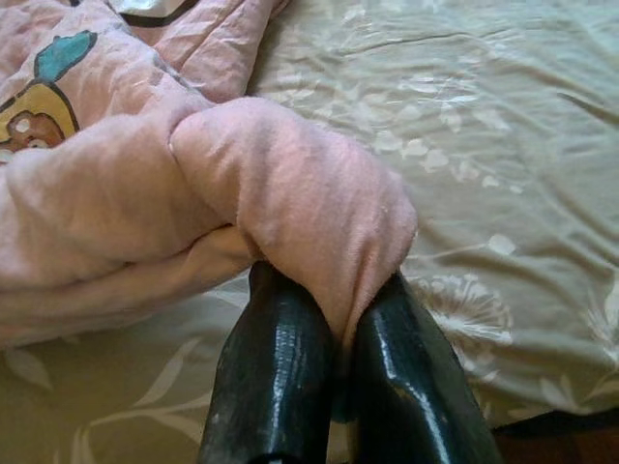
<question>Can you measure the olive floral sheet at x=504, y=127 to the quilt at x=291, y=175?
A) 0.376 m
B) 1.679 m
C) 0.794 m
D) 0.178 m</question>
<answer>A</answer>
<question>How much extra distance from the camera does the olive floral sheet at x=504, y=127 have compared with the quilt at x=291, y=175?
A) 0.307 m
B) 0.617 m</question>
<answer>A</answer>
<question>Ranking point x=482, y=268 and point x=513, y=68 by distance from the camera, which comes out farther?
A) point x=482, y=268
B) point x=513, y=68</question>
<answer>B</answer>
